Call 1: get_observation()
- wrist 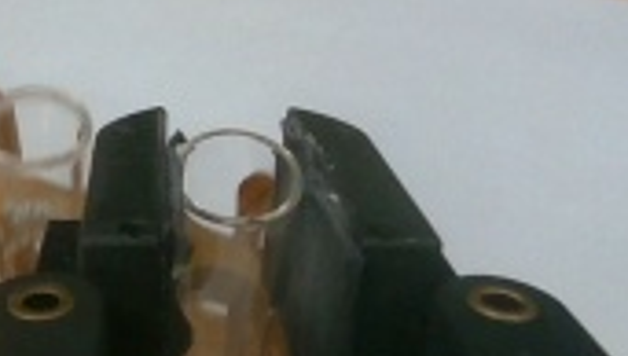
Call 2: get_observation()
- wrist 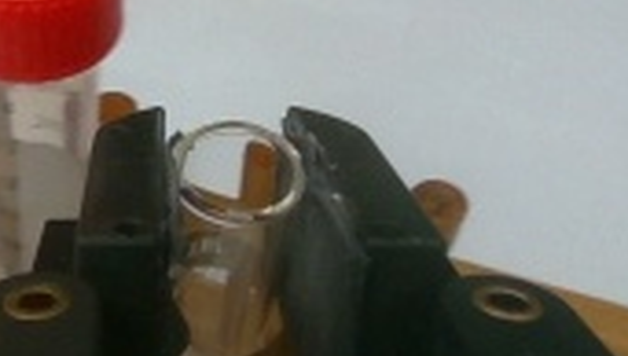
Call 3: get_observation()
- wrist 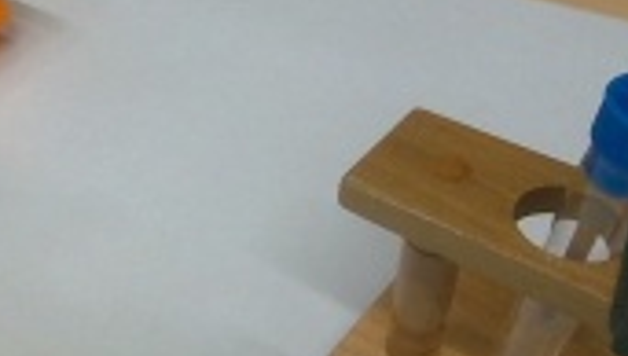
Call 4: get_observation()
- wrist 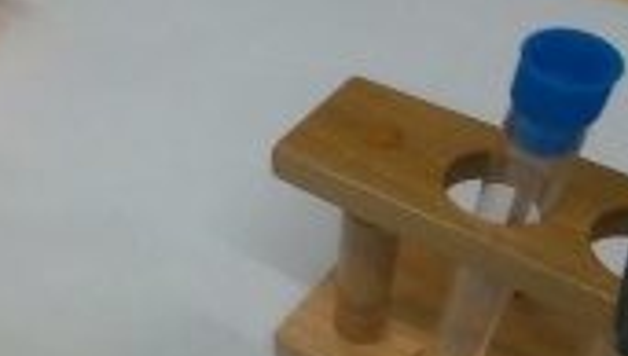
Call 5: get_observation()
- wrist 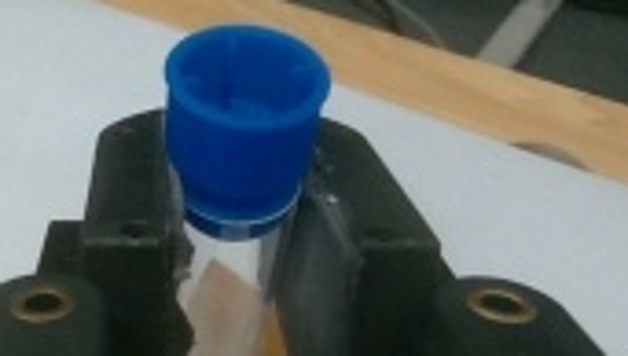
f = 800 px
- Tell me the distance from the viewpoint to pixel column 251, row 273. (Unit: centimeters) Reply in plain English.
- 8.4 centimetres from the camera.
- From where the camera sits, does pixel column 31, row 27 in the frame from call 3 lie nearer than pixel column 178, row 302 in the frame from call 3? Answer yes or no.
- No
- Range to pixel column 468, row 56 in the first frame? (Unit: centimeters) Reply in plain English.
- 29.9 centimetres.
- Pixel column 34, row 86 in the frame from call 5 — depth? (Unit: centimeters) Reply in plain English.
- 41.1 centimetres.
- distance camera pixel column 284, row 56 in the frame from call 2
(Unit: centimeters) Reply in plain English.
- That's 27.3 centimetres.
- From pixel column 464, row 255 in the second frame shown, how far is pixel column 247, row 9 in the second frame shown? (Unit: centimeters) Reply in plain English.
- That's roughly 12.0 centimetres.
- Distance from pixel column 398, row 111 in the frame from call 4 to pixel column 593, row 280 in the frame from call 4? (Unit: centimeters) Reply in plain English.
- The distance is about 5.7 centimetres.
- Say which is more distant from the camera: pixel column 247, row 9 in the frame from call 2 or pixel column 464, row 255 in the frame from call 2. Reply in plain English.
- Pixel column 247, row 9 in the frame from call 2, it's more distant.
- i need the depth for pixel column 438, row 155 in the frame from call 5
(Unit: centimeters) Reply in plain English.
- Pixel column 438, row 155 in the frame from call 5 sits about 40.3 centimetres away.
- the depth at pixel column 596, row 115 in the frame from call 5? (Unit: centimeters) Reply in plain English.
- Its depth is about 47.7 centimetres.
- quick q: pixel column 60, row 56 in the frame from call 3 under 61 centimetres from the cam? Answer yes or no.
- Yes
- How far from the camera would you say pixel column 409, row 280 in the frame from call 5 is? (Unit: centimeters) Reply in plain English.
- Depth: 7.6 centimetres.
